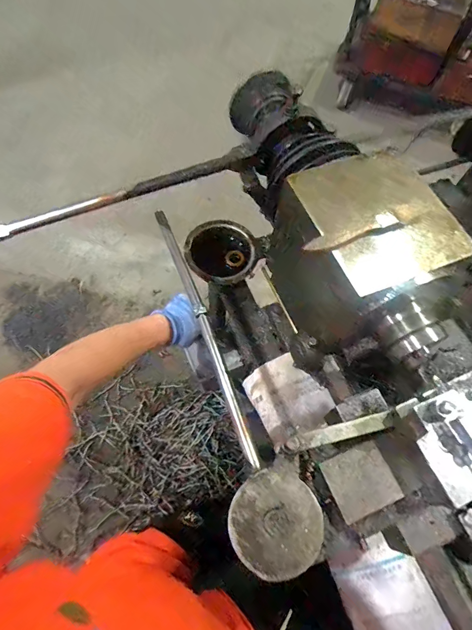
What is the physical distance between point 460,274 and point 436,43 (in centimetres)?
198.1

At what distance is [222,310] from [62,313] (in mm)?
1063

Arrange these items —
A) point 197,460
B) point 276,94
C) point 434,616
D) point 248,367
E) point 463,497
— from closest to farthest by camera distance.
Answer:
point 463,497 < point 434,616 < point 276,94 < point 248,367 < point 197,460

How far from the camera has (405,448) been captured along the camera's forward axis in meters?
0.439

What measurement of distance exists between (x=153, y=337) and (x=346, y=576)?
0.428 m

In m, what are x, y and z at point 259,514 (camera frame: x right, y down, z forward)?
(0.025, 0.214, 0.395)

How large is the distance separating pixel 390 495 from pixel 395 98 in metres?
2.287

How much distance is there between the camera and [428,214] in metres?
0.417

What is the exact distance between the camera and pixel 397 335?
0.418 m

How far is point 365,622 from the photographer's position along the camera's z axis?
0.493 m

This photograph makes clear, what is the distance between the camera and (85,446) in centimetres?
121.8

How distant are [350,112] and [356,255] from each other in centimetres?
209.5

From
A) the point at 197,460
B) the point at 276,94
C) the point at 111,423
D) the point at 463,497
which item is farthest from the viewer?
the point at 111,423

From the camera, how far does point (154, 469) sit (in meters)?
1.169

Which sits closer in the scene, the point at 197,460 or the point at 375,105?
the point at 197,460

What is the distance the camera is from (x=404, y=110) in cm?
208.8

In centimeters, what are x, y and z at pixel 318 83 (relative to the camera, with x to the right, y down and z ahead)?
(50.5, -141.6, 225.1)

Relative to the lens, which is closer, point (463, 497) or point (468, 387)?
point (463, 497)

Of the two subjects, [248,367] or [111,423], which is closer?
[248,367]

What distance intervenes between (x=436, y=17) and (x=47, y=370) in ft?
7.939

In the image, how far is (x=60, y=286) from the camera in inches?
57.06

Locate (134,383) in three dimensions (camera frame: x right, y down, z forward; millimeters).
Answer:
(-369, 246, 1333)

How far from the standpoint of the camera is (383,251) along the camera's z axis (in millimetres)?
393
